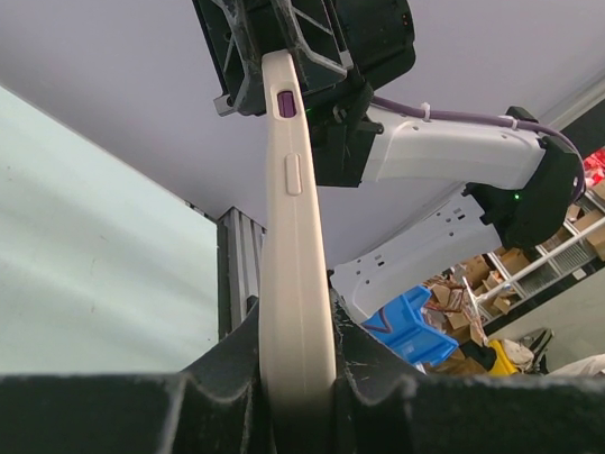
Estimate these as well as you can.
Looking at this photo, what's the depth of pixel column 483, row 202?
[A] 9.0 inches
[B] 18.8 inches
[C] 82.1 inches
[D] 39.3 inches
[B]
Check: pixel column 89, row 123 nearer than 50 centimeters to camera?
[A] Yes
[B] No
[B]
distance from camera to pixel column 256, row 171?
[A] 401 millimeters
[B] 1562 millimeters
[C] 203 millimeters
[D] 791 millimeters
[D]
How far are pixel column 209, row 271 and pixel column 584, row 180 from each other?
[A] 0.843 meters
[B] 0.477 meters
[B]
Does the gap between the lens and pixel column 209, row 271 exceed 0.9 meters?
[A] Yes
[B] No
[B]
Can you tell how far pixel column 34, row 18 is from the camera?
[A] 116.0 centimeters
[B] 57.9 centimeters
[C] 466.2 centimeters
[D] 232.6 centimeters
[B]
